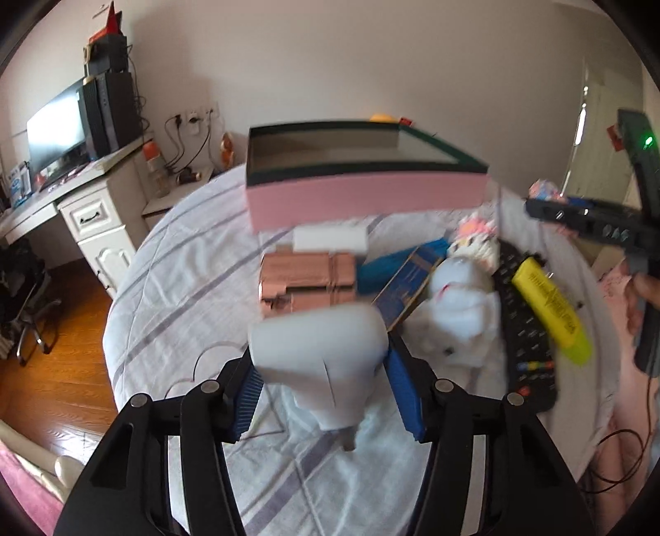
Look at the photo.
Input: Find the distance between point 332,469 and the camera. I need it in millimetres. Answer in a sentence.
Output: Seen from the camera, point 332,469 lies at a depth of 90 millimetres.
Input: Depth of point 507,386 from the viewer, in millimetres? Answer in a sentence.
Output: Point 507,386 sits 111 millimetres from the camera.
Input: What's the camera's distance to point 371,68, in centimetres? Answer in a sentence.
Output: In this image, the depth of point 371,68 is roughly 100.2 centimetres.
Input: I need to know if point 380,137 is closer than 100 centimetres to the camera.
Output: Yes.
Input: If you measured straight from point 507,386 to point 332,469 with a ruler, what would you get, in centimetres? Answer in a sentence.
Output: A string stretched from point 507,386 to point 332,469 would measure 11.0 centimetres.
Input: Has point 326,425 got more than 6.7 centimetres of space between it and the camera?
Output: Yes.
